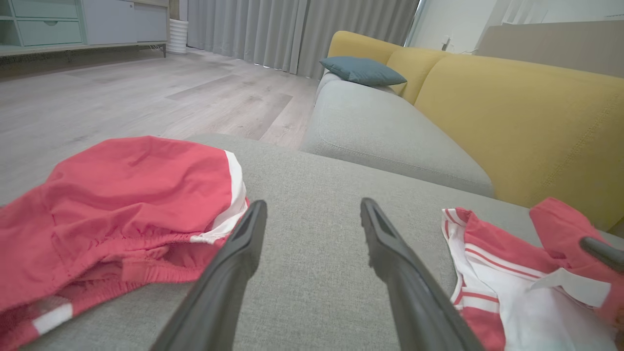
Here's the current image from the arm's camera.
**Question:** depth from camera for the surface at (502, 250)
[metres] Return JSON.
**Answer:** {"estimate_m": 0.267}

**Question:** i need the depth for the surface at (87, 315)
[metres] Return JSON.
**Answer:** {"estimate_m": 0.162}

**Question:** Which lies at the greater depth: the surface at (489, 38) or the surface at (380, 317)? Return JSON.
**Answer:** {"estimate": "surface at (489, 38)"}

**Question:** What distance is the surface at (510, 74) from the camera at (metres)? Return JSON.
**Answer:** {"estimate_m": 0.804}

